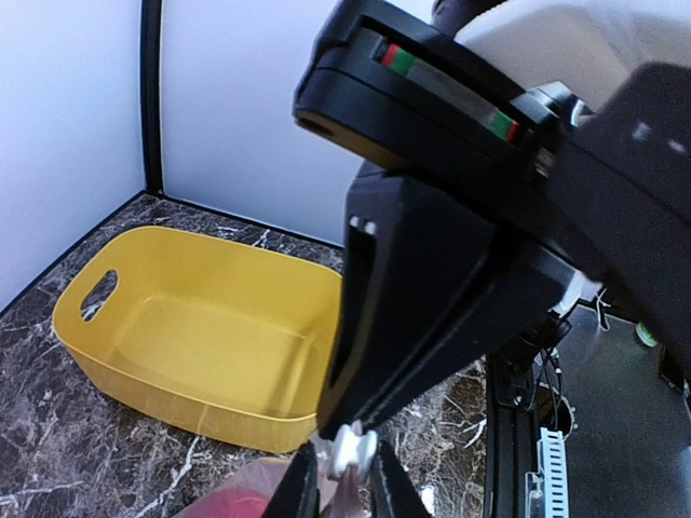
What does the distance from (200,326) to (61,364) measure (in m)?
0.204

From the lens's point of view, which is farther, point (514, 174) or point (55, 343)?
point (55, 343)

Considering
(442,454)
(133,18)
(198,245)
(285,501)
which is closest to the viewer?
(285,501)

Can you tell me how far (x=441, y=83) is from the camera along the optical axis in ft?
0.200

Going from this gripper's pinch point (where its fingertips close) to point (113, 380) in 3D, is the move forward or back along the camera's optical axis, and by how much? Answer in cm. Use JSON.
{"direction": "forward", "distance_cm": 20.8}

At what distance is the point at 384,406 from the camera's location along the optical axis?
0.294 feet

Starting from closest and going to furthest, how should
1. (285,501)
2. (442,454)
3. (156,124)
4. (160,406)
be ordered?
1. (285,501)
2. (160,406)
3. (442,454)
4. (156,124)

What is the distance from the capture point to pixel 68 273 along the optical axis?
49.4 centimetres

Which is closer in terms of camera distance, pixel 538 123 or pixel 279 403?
pixel 538 123

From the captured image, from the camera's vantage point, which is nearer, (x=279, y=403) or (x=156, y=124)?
(x=279, y=403)

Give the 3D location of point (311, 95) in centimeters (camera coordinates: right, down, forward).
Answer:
(-0.5, -3.0, 6.2)

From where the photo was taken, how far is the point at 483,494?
1.146 ft

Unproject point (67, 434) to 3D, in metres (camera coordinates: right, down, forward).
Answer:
(-0.306, 0.197, 0.311)

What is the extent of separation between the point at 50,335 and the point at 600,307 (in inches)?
39.03

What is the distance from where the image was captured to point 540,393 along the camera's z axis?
0.473 m

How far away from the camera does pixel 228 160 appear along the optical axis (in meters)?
0.699

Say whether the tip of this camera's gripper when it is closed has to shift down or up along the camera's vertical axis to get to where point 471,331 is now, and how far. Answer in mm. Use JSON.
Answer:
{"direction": "up", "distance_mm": 38}

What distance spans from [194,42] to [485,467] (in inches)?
32.13

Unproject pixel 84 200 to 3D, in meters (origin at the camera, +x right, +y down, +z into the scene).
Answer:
(-0.465, -0.112, 0.570)

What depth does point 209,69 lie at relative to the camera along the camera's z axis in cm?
59.7

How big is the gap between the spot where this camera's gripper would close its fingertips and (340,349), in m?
0.033

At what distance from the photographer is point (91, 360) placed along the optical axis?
283 mm

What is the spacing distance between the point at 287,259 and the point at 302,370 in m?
0.142

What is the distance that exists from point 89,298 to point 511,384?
633 millimetres

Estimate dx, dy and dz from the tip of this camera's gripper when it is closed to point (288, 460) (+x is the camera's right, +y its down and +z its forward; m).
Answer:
(-0.054, 0.160, 0.265)

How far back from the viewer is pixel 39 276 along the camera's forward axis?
0.485 m

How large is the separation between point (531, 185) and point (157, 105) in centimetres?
77.5
